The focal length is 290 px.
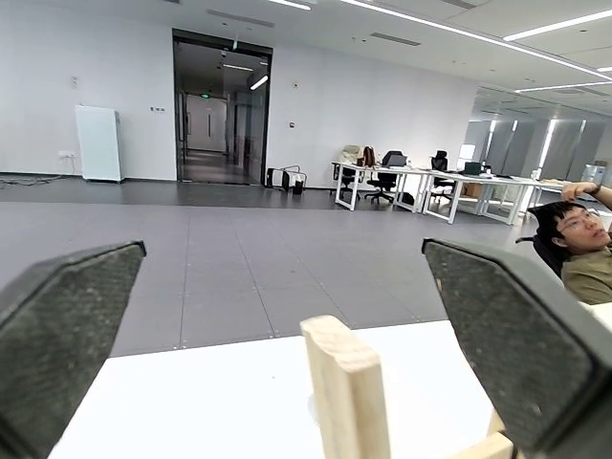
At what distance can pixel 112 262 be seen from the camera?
0.081 metres

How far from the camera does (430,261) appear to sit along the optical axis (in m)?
0.092

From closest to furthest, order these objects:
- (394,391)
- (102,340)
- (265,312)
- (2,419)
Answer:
(2,419) → (102,340) → (394,391) → (265,312)

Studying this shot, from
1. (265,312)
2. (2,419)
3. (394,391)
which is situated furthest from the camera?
(265,312)

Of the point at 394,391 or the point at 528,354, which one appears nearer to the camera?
the point at 528,354

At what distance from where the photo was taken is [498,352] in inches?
2.50

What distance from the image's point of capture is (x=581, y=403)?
1.76 inches

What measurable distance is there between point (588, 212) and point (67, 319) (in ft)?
4.599

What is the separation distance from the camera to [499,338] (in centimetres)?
6.3

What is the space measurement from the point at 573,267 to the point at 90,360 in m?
1.365

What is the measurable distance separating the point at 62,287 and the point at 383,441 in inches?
5.84

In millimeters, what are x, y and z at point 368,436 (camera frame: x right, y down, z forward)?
(30, 91, 135)

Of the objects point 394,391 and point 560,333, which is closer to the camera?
point 560,333

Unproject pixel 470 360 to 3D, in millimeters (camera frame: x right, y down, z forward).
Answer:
(43, 30, 74)

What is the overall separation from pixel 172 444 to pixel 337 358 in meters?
0.286

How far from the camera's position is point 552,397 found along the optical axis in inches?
1.96

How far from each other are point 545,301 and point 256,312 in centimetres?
190.3

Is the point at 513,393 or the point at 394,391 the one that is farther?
the point at 394,391

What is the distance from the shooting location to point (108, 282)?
7.9 centimetres

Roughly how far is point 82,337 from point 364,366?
0.103 metres

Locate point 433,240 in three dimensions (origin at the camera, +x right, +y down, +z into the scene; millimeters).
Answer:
(40, -1, 90)

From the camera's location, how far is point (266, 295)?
2087mm

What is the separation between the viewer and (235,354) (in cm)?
44.0
